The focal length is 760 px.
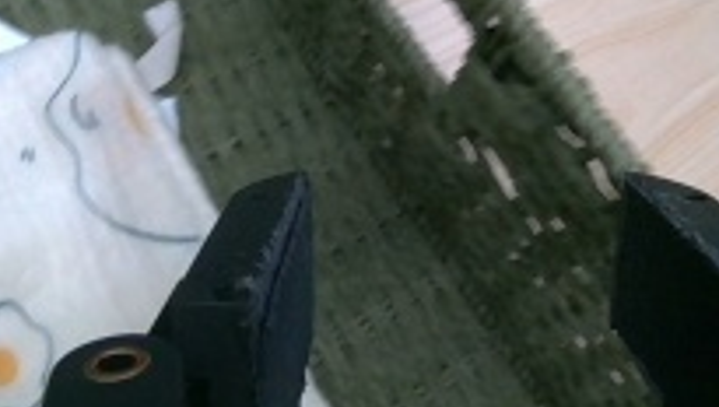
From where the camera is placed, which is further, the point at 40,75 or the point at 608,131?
the point at 40,75

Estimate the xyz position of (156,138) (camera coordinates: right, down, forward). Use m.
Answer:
(-0.059, -0.019, 0.227)

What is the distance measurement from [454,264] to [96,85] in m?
0.122

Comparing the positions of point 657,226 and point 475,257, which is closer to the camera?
point 657,226

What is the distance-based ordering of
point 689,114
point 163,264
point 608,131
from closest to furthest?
point 608,131 < point 163,264 < point 689,114

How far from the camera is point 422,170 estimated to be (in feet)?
0.744

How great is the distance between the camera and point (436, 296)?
244 millimetres

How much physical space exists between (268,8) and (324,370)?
12.6 centimetres

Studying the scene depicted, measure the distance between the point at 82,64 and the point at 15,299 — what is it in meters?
0.070

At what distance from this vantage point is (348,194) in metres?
0.251

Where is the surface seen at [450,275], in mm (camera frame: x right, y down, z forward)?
(30, 23, 247)

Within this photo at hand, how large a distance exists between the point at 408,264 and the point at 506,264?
1.74 inches

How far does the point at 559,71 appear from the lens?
0.484 feet

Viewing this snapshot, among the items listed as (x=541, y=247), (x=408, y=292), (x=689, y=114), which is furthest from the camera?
(x=689, y=114)

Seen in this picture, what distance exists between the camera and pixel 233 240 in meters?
0.087

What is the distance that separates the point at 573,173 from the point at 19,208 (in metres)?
0.151

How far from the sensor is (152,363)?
71mm

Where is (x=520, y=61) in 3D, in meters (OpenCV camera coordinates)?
(0.033, -0.029, 0.153)

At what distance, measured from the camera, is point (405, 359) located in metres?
0.237

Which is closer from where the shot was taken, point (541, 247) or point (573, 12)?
point (541, 247)

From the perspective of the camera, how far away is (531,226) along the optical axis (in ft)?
0.611

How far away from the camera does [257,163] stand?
250 mm

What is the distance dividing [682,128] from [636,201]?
21.0cm
